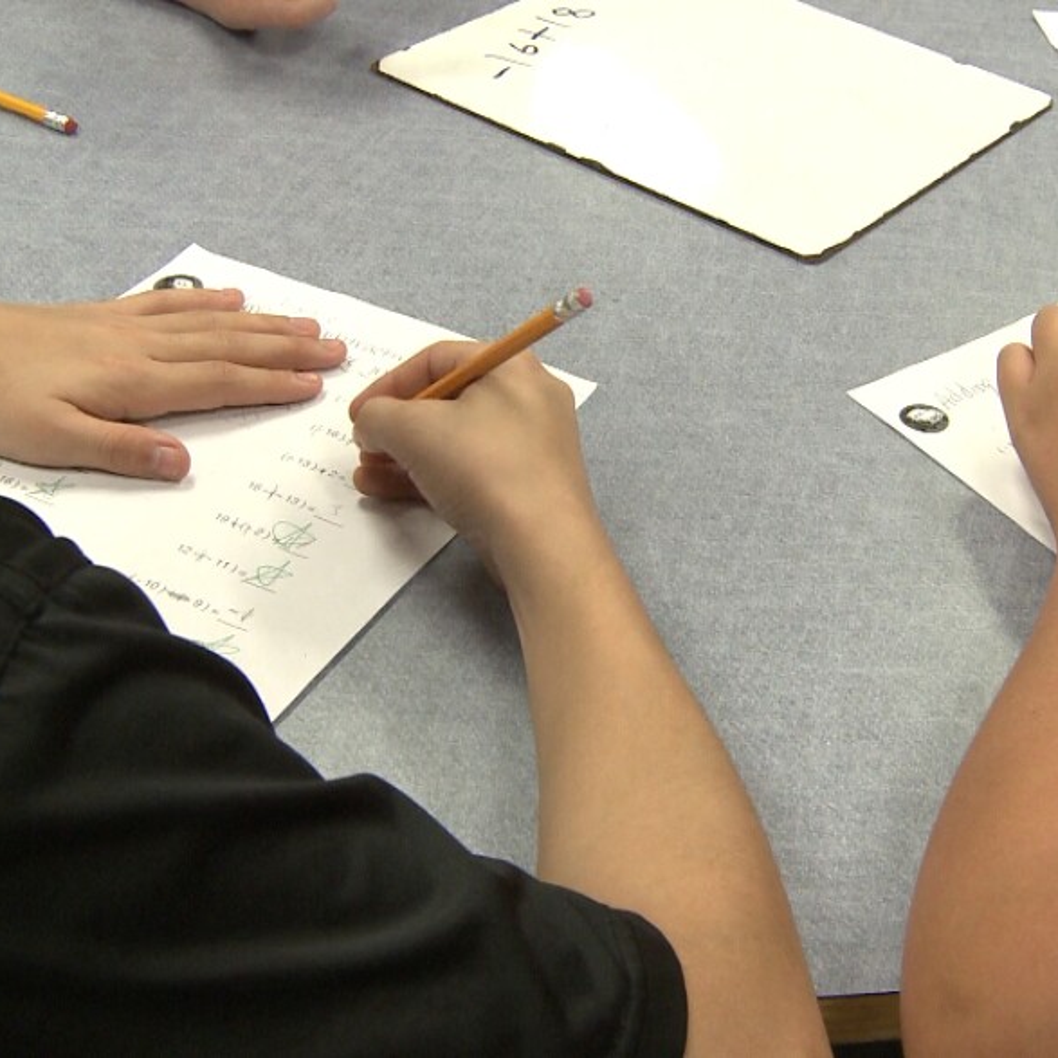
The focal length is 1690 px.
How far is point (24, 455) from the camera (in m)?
0.675
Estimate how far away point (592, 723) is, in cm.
60.4
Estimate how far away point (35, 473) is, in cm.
67.5
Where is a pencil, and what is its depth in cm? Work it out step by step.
Pixel: (507, 346)
Edges: (413, 399), (590, 292)
Apparent span = sqrt((590 - 413)^2 + (399 - 292)^2) = 207 px
Actual span ≈ 8.2 cm
Depth = focal length * actual span / apparent span = 1690 * 8.2 / 207 = 66.9 cm
